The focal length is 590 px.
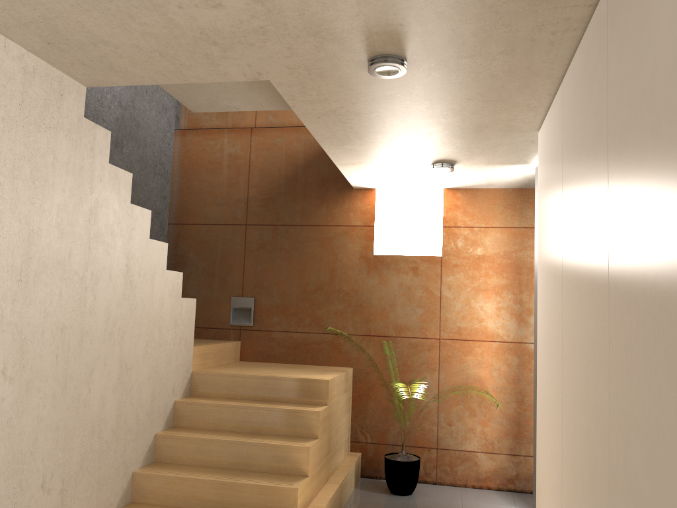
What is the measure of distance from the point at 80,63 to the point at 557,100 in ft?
7.49

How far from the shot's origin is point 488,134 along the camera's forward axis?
3.59m

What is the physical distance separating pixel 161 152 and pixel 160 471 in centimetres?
300

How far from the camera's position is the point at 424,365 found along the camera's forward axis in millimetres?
5033

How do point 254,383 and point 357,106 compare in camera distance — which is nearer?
point 357,106

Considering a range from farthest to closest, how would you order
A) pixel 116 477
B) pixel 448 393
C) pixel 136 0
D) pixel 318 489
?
pixel 448 393, pixel 318 489, pixel 116 477, pixel 136 0

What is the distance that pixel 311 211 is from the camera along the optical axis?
17.6 ft

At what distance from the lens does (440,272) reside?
509 centimetres

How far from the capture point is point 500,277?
4986 millimetres

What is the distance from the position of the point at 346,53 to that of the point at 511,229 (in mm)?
2930

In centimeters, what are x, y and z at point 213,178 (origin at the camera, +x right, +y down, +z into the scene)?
(-119, -72, 559)

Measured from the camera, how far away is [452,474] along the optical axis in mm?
4895

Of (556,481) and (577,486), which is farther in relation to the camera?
(556,481)

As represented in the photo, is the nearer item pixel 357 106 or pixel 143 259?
pixel 357 106

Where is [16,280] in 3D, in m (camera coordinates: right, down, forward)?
(-1.43, 0.12, 2.61)

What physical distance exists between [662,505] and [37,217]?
2.66m

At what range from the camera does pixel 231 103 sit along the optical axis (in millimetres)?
4095

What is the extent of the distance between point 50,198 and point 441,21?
197cm

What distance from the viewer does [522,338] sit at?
4.90 meters

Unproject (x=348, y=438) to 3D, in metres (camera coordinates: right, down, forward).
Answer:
(0.09, 1.58, 5.01)

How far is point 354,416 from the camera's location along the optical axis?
201 inches

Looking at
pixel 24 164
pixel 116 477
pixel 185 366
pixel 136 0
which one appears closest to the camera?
pixel 136 0

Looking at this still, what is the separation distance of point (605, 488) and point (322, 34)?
193 centimetres
